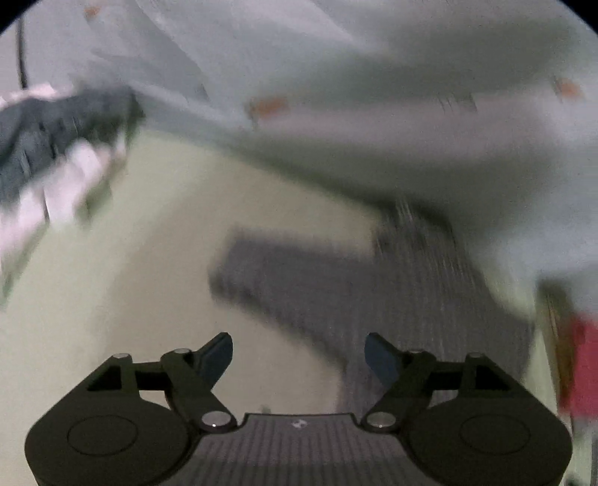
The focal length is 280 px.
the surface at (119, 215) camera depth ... 31.8 centimetres
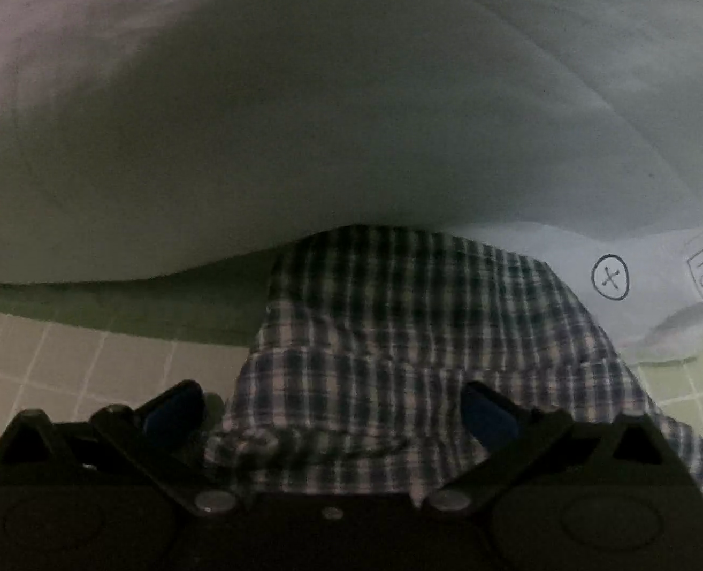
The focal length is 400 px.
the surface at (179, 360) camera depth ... 16.2 centimetres
